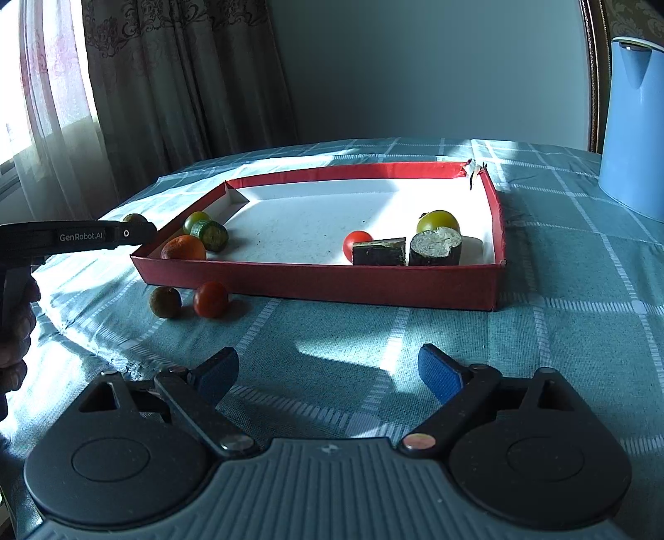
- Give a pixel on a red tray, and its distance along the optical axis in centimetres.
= x=332, y=283, 19.5 cm
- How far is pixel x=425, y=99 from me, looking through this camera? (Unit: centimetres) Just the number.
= 94.7
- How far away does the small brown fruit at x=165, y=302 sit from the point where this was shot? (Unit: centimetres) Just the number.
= 21.6
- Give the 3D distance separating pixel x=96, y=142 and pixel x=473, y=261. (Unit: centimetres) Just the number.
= 109.9
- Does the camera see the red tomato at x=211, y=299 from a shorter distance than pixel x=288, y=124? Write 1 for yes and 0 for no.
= 1
